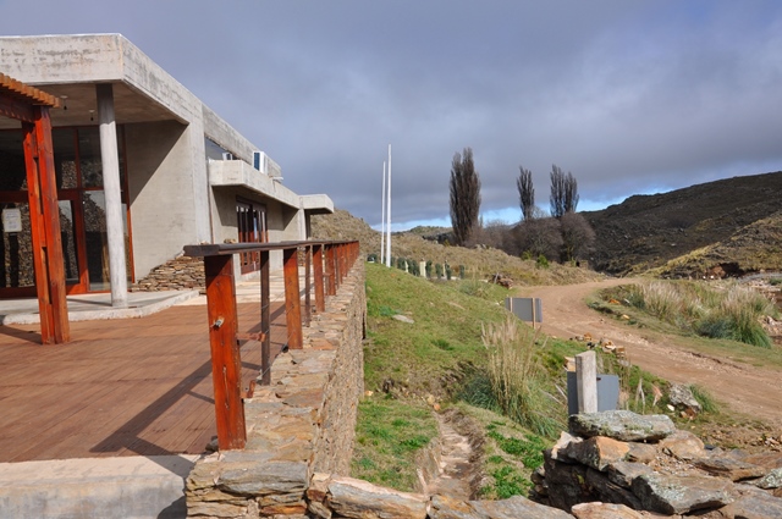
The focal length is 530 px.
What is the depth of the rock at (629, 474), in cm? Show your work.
Edges: (607, 467), (653, 471)
Physical size ≈ 31.7 cm
Apparent size = sqrt((653 - 607)^2 + (471 - 467)^2) = 46 px
Depth = focal length * physical size / apparent size = 530 * 31.7 / 46 = 365.2 cm
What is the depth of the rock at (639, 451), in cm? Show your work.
Edges: (627, 451), (656, 455)
Physical size ≈ 22.2 cm
Apparent size = sqrt((656 - 627)^2 + (455 - 451)^2) = 29 px
Depth = focal length * physical size / apparent size = 530 * 22.2 / 29 = 405.7 cm
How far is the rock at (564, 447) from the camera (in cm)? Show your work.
Edges: (550, 453), (579, 461)
Physical size ≈ 26.4 cm
Apparent size = sqrt((579 - 550)^2 + (461 - 453)^2) = 30 px
Depth = focal length * physical size / apparent size = 530 * 26.4 / 30 = 466.4 cm
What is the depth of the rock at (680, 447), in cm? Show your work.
Edges: (666, 436), (703, 456)
Physical size ≈ 32.5 cm
Apparent size = sqrt((703 - 666)^2 + (456 - 436)^2) = 42 px
Depth = focal length * physical size / apparent size = 530 * 32.5 / 42 = 410.1 cm
